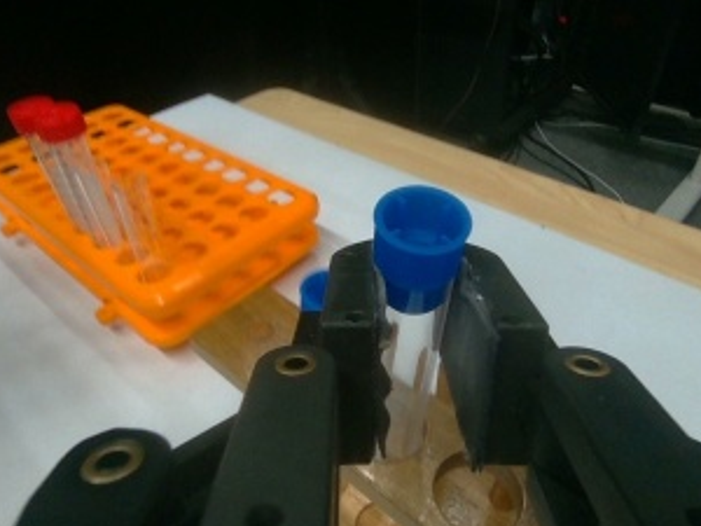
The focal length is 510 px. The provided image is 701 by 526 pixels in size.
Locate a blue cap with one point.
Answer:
(421, 237)

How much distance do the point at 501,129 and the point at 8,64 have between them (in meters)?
1.30

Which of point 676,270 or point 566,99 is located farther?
point 566,99

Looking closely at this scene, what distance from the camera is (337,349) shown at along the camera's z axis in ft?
0.25

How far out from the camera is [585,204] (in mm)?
408

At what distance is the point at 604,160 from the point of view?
1641 mm

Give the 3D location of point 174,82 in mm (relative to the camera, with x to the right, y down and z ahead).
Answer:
(-446, -456, 1287)

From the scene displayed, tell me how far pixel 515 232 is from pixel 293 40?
1.39 metres

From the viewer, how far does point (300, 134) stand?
480 mm

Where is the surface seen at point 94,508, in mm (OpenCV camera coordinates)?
(-25, 24, 51)

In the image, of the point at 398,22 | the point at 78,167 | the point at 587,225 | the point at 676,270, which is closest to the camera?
the point at 78,167

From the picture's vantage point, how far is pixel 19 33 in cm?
95.5

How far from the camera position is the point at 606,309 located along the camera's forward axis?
291mm

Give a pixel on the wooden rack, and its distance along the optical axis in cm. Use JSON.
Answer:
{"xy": [253, 330], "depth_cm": 17.7}

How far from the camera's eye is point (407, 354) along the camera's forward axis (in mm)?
93

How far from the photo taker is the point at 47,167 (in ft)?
0.85

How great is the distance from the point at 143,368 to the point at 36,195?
144mm

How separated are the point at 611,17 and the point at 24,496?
1.92 m

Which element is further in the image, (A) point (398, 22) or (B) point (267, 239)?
(A) point (398, 22)
